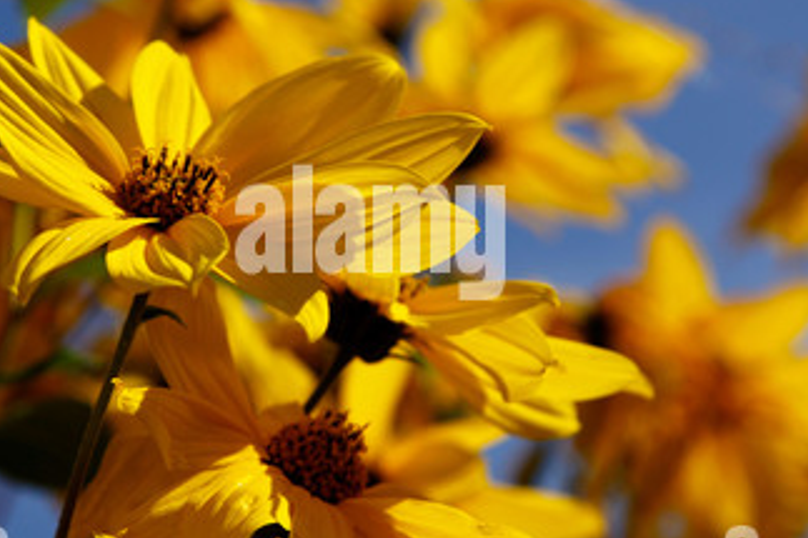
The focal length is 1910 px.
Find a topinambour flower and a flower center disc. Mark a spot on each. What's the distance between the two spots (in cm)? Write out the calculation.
Topinambour flower: at (186, 158), depth ≈ 25.3 cm
Flower center disc: at (171, 186), depth ≈ 24.9 cm
Difference in the image plane ≈ 0.4 cm
Depth difference = 25.3 - 24.9 = 0.4 cm
Distance = sqrt(difference in the image plane^2 + depth difference^2) = sqrt(0.4^2 + 0.4^2) = 0.6 cm
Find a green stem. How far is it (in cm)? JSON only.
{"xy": [88, 449], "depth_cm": 22.0}
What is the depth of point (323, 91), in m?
0.251
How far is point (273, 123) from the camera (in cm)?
25.2
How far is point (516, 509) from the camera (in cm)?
31.2
